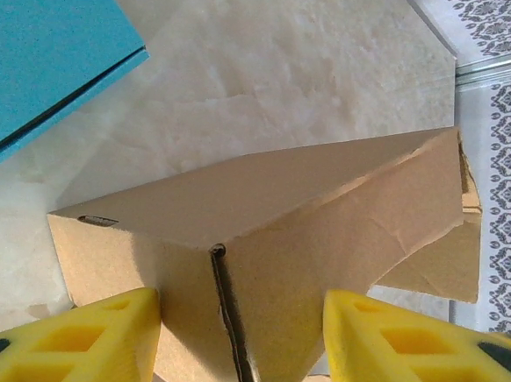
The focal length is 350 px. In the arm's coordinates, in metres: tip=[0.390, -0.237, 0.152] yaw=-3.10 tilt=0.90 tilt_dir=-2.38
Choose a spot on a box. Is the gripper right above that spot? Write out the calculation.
Box: pixel (49, 39)
Going straight down, the gripper lands at: (241, 306)
Error right in the picture ~ -0.027 m
Error up in the picture ~ 0.106 m
Picture right, in the arm's axes = (cos(yaw), sin(yaw)) = (cos(-3.10), sin(-3.10)) = (-0.999, -0.042)
Picture up, in the arm's axes = (-sin(yaw), cos(yaw)) = (0.042, -0.999)
Move = error right * picture right + error up * picture up = -0.027 * (-0.999, -0.042) + 0.106 * (0.042, -0.999) = (0.031, -0.105) m
Goal = tip + move = (0.390, -0.237) + (0.031, -0.105) = (0.421, -0.342) m
Distance to move = sqrt(0.031**2 + (-0.105)**2) = 0.109 m
Lined up (within 0.02 m)? 0.109 >= 0.02, so no
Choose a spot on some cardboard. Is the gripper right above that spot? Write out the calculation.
Cardboard: pixel (242, 239)
Going straight down, the gripper lands at: (241, 306)
Error right in the picture ~ -0.013 m
Error up in the picture ~ 0.020 m
Picture right, in the arm's axes = (cos(yaw), sin(yaw)) = (cos(-3.10), sin(-3.10)) = (-0.999, -0.042)
Picture up, in the arm's axes = (-sin(yaw), cos(yaw)) = (0.042, -0.999)
Move = error right * picture right + error up * picture up = -0.013 * (-0.999, -0.042) + 0.020 * (0.042, -0.999) = (0.014, -0.019) m
Goal = tip + move = (0.390, -0.237) + (0.014, -0.019) = (0.404, -0.256) m
Distance to move = sqrt(0.014**2 + (-0.019)**2) = 0.024 m
Lined up (within 0.02 m)? 0.024 >= 0.02, so no
